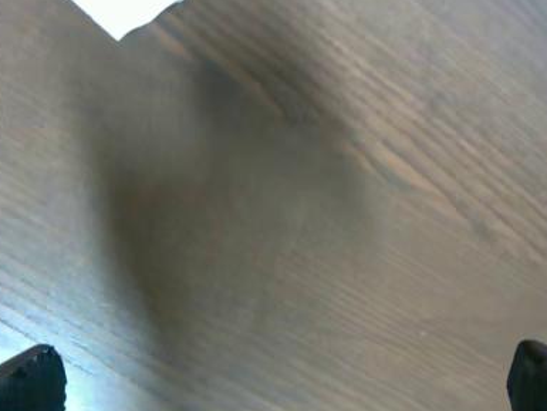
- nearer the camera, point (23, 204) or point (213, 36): point (23, 204)
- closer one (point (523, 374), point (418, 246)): point (523, 374)
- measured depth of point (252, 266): 27.3 cm
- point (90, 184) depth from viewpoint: 25.0 cm
